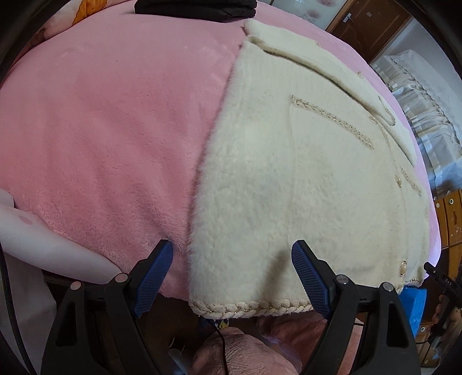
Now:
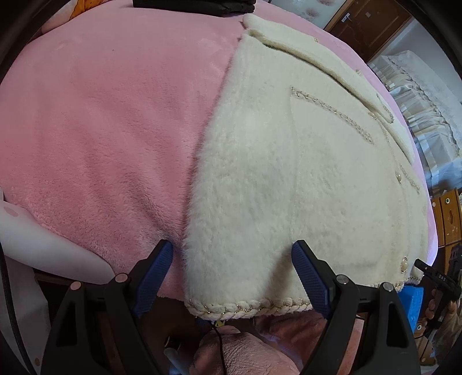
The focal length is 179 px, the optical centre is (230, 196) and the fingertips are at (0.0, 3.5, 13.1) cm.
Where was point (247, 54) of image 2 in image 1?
[247, 64]
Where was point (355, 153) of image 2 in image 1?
[353, 160]
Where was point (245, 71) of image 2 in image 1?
[245, 82]
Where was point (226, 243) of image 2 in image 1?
[226, 250]
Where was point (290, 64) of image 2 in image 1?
[290, 71]
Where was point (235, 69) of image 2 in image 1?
[235, 80]
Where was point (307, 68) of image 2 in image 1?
[307, 75]
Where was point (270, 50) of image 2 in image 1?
[270, 58]
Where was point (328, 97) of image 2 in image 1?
[328, 103]
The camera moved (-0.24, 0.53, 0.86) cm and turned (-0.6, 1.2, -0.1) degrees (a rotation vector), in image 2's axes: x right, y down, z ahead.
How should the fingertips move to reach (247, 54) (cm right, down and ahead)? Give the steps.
Same point in image 1: (247, 64)
Lens distortion: too large to triangulate
Depth ≈ 15.7 cm
Right of the camera ≈ 1.9 cm
Down from the camera ≈ -16.3 cm
From the fingertips = (right, down, depth) - fingertips = (1.9, -16.3, 15.7) - (0.0, 3.5, 13.1) = (1.9, -19.8, 2.6) cm
Is that point where the fingertips would close? no
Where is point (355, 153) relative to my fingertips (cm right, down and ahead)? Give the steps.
Same point in image 1: (353, 160)
Lens distortion: too large to triangulate
Depth ≈ 15.6 cm
Right of the camera ≈ 13.6 cm
Down from the camera ≈ -4.6 cm
From the fingertips = (right, down, depth) - fingertips = (13.6, -4.6, 15.6) - (0.0, 3.5, 13.1) = (13.6, -8.1, 2.5) cm
Is that point where the fingertips would close? no
